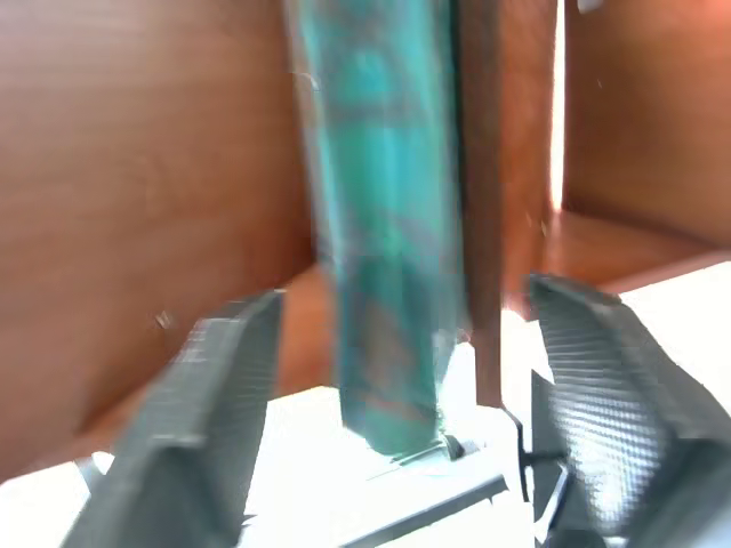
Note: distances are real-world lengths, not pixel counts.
- I want to know how far pixel 613,395 is from pixel 626,523.
- 0.8 inches
- I want to know how far pixel 214,380 is from pixel 644,405.
- 2.6 inches
- I want to know how far pixel 605,459 is from pixel 637,370.
- 0.7 inches
- What's the range from the camera to pixel 271,314?
- 3.8 inches
- I want to know how far pixel 644,405 is from the camera.
- 2.6 inches
- Checking: how far is pixel 637,370 from my camera right now?
- 2.7 inches
